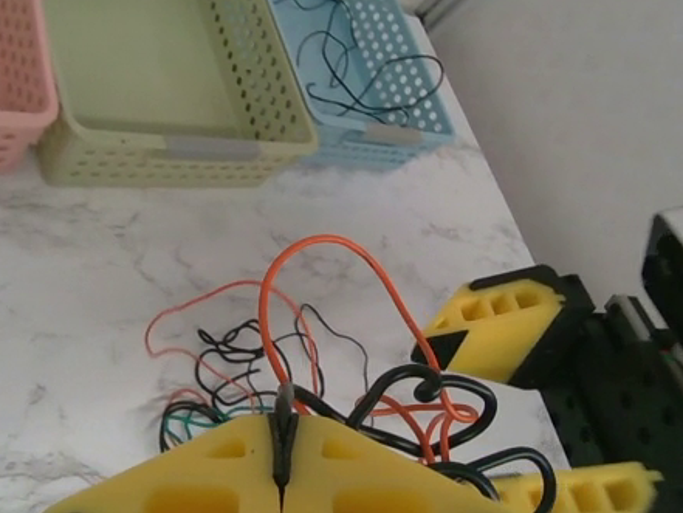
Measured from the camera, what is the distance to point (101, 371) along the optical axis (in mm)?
387

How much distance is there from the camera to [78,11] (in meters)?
0.50

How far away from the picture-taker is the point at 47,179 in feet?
1.36

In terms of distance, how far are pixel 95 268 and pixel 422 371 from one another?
27.0 cm

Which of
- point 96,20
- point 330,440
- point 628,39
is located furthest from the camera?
point 628,39

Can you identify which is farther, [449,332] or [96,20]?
[96,20]

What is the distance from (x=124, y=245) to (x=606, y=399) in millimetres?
330

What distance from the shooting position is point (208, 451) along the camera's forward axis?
3.06 inches

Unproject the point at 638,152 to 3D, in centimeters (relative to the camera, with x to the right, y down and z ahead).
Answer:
(36.6, -12.8, 78.8)

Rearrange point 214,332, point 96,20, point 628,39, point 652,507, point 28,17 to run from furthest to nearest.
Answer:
point 628,39 > point 96,20 > point 214,332 > point 28,17 > point 652,507

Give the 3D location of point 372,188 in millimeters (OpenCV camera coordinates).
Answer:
(32, -73, 662)

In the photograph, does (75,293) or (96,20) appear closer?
(75,293)

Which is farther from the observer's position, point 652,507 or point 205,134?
point 205,134

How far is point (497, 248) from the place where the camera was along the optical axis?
772mm

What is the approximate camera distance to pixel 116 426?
1.239 ft

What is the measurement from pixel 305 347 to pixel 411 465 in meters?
0.43

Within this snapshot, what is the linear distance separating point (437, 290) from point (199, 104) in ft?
1.02

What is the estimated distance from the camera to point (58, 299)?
15.26 inches

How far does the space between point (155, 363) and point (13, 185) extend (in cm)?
16.0

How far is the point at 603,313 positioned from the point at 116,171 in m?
0.33

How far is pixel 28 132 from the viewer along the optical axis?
354 millimetres

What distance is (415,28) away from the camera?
890mm

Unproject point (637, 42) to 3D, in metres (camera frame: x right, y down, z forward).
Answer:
(0.359, -0.261, 0.779)
